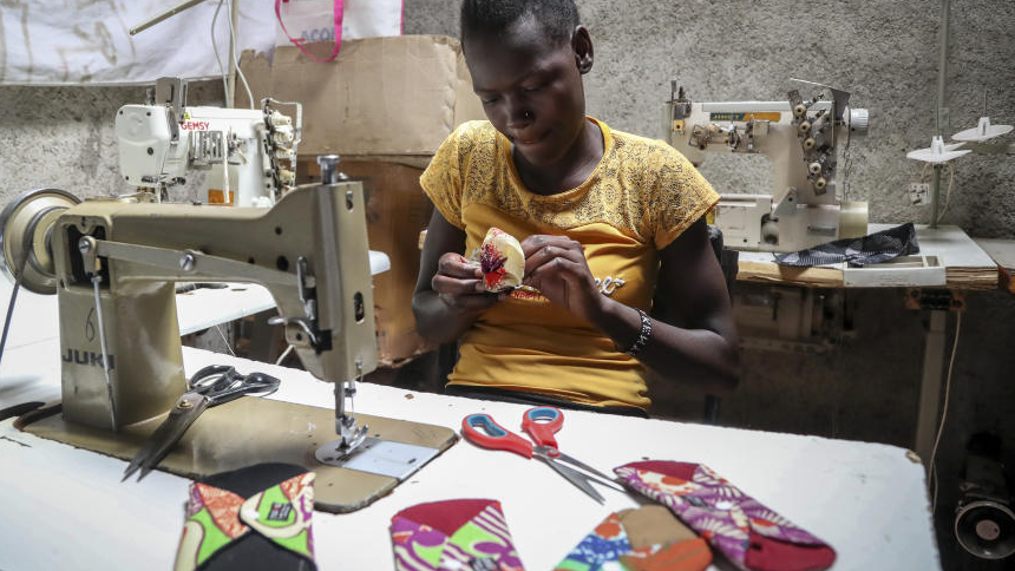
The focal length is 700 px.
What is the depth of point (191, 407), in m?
1.111
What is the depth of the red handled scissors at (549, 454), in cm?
96.3
